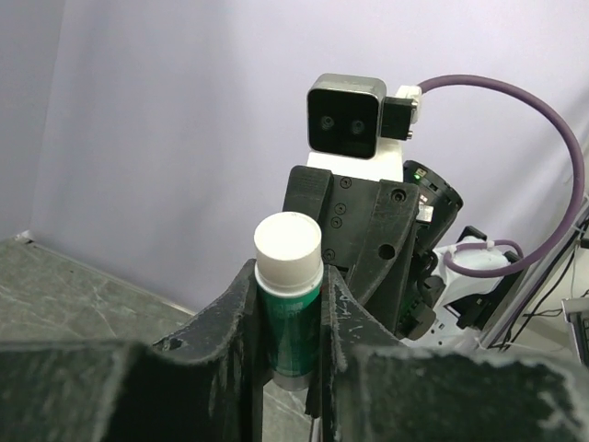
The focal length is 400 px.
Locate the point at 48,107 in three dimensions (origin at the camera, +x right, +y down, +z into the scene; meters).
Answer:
(-0.485, -0.224, 0.804)

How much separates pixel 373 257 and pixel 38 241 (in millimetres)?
952

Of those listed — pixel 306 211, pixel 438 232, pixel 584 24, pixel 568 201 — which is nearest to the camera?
pixel 306 211

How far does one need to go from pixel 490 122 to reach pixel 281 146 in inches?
15.90

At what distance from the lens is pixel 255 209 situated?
32.28 inches

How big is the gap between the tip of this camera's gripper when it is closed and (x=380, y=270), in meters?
0.048

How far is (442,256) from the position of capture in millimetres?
423

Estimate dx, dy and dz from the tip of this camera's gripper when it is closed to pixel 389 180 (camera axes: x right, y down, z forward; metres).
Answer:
(0.048, -0.040, 0.054)

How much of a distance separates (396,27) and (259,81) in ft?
0.851

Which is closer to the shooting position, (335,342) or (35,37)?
(335,342)

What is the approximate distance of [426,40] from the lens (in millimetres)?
685

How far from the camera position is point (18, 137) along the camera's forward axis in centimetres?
76.6

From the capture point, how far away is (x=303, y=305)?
11.3 cm

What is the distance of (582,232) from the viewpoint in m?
0.691

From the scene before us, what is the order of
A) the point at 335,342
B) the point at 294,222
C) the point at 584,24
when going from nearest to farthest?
the point at 335,342
the point at 294,222
the point at 584,24

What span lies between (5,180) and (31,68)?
0.720ft

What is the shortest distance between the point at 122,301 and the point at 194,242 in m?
0.182

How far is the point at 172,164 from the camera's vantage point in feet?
2.665

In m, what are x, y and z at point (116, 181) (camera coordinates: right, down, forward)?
(-0.368, -0.081, 0.841)

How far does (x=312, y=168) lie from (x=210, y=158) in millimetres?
614

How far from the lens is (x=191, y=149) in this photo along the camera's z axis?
2.612ft

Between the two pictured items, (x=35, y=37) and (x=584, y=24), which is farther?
(x=35, y=37)

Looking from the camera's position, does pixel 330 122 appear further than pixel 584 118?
No

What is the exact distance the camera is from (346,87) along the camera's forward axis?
0.703ft

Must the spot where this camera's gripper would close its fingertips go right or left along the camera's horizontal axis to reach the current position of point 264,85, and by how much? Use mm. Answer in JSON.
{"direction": "left", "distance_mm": 55}

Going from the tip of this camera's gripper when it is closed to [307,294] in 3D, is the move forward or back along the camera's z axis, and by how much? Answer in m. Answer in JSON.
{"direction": "back", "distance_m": 0.039}

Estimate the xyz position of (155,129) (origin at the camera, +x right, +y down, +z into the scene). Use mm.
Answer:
(-272, -180, 793)
